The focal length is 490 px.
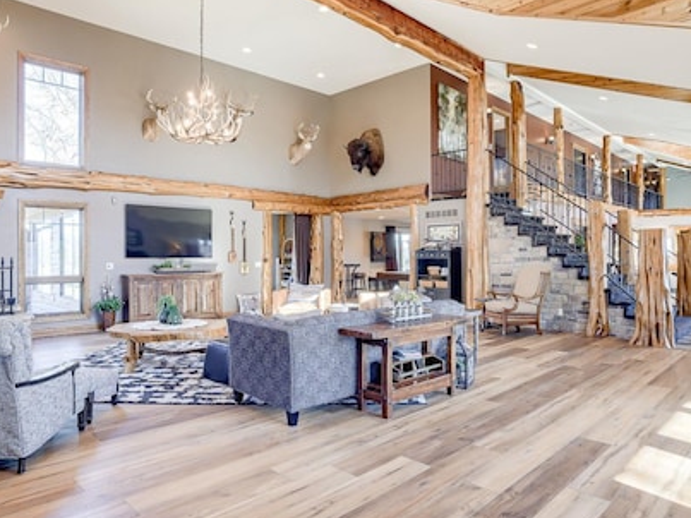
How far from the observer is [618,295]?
735 cm

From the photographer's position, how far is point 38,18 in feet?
25.4

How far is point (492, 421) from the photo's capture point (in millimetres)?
3650

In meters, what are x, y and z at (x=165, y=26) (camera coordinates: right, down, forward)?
(-3.09, -3.99, 8.41)

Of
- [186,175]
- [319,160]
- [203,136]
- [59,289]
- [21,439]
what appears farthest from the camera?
[319,160]

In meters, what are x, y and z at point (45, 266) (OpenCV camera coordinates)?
(-4.87, 0.13, 7.92)

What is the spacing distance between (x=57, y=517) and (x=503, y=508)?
7.11ft

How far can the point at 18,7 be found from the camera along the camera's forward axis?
24.8 feet

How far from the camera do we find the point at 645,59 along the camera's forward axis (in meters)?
5.43

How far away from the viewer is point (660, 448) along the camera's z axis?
10.2ft

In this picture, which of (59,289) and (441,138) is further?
(441,138)

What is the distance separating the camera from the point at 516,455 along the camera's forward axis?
9.91ft

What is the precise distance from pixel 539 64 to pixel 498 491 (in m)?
6.49

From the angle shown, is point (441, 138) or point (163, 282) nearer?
point (163, 282)

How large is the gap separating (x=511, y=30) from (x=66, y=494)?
6.51m

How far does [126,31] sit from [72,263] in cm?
416

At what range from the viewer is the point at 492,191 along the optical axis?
34.5ft

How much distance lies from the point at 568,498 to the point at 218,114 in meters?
6.48

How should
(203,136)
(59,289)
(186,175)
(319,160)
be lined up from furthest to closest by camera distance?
1. (319,160)
2. (186,175)
3. (59,289)
4. (203,136)

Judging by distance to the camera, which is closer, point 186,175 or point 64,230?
point 64,230

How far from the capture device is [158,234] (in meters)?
9.11

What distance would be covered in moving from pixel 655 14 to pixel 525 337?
14.5 ft

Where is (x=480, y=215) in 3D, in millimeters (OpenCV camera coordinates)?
(2329, -746, 8323)
